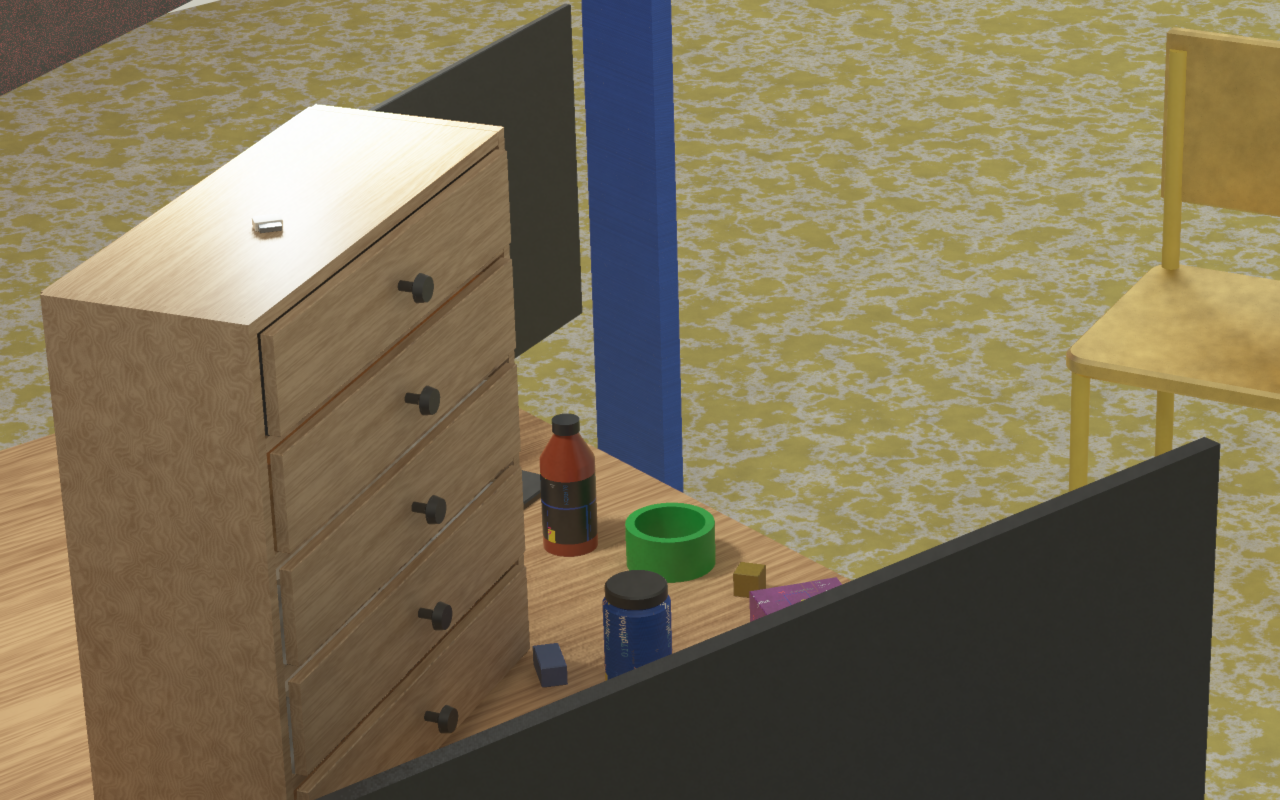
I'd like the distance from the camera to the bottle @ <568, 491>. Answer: about 3.73 meters
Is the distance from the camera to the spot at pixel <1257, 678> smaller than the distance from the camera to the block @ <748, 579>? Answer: nope
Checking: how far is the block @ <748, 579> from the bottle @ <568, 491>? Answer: about 0.22 meters
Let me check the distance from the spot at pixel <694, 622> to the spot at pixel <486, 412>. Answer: about 0.39 meters
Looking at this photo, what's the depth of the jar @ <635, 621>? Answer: about 3.42 meters
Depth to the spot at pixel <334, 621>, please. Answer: about 3.12 meters
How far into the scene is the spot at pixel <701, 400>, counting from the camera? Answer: about 6.23 meters
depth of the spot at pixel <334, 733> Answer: about 3.15 meters
